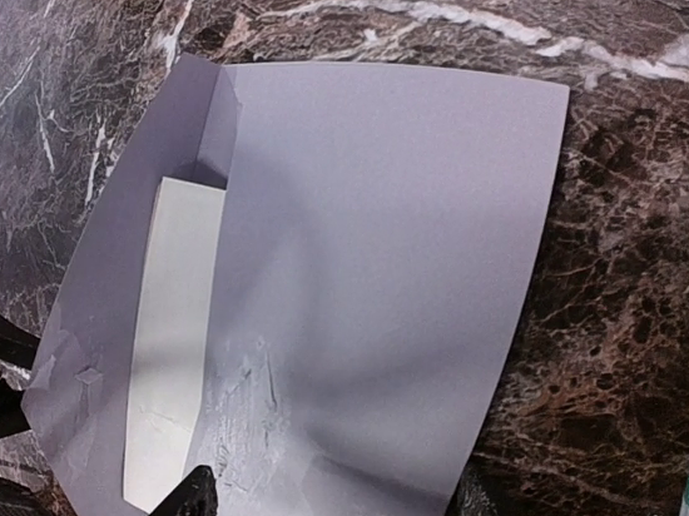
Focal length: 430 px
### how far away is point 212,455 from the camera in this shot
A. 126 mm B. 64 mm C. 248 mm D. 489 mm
A

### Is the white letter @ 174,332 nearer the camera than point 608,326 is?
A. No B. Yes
A

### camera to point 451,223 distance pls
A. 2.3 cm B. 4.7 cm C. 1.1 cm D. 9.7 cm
D

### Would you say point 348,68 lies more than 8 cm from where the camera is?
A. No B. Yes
B

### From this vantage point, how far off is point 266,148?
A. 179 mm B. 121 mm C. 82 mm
B

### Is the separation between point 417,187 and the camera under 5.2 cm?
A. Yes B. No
B

